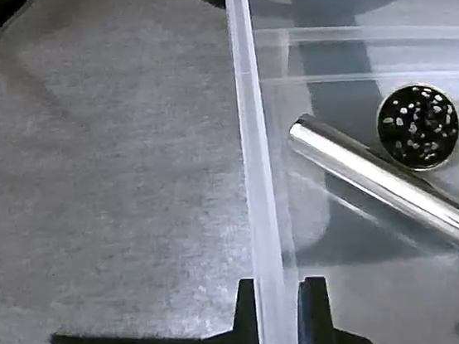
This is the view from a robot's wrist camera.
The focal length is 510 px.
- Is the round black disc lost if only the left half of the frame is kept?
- yes
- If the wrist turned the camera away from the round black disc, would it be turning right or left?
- left
